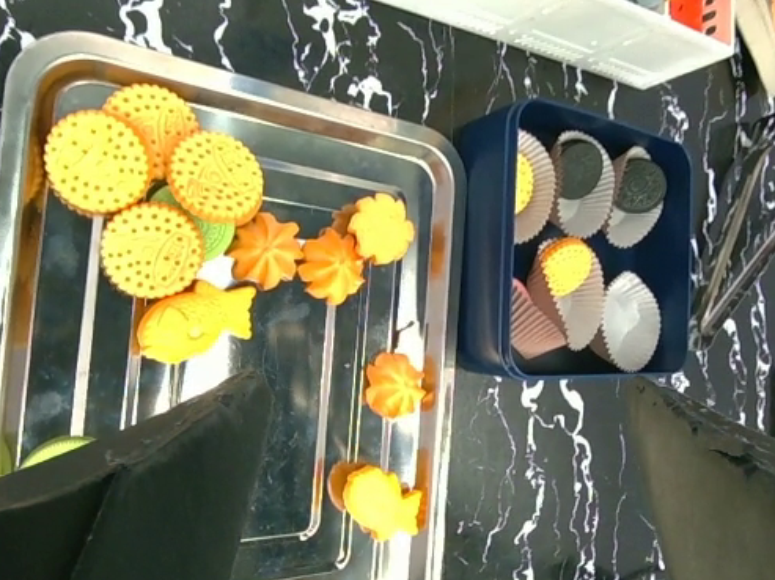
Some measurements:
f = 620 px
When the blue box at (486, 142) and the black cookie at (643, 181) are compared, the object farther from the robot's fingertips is the black cookie.
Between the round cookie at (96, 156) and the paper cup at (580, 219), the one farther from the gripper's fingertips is the paper cup.
